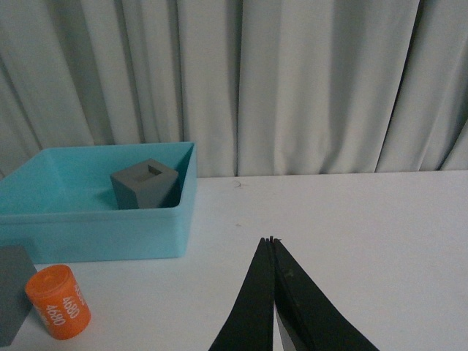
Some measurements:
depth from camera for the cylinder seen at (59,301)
12.7 inches.

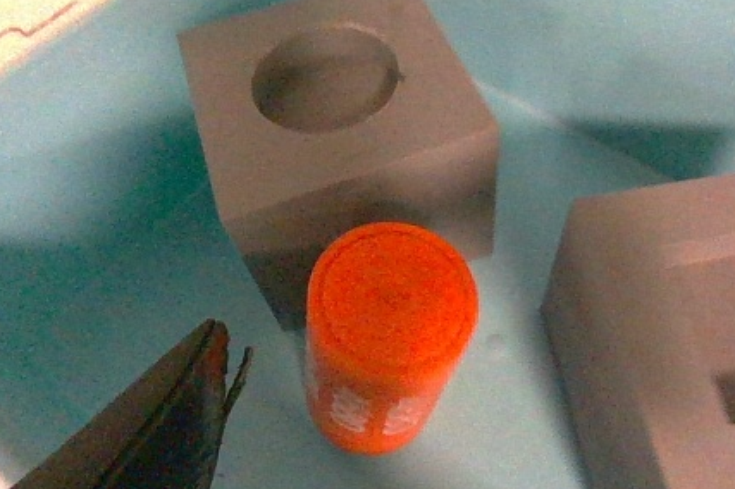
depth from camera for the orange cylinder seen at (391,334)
6.7 inches.

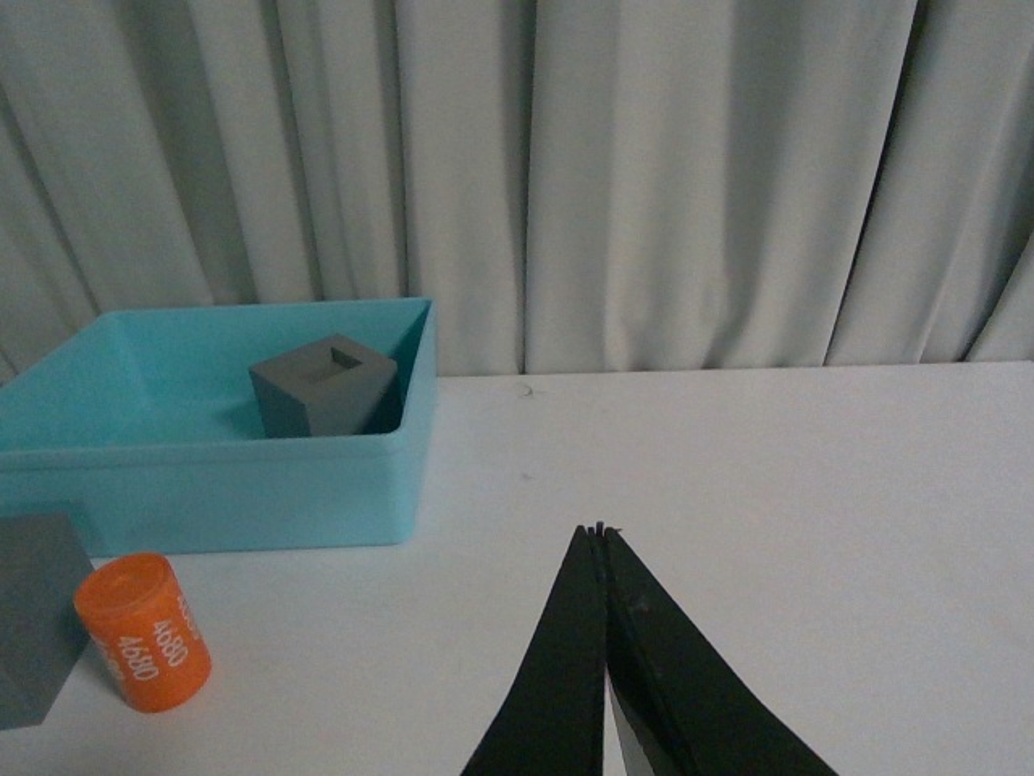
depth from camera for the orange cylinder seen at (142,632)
13.2 inches.

